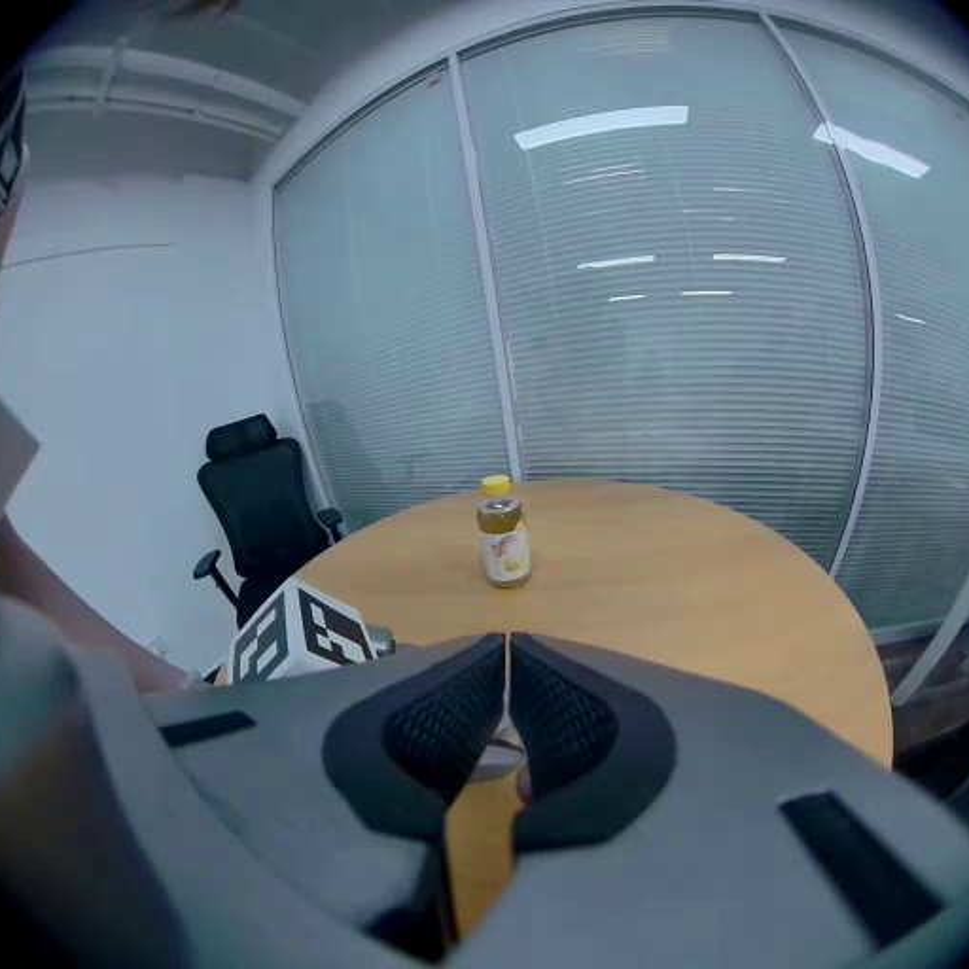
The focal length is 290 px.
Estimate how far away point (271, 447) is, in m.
1.14
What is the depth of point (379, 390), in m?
1.00
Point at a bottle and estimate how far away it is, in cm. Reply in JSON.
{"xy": [498, 515], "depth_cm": 39.5}
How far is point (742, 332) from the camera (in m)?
0.54
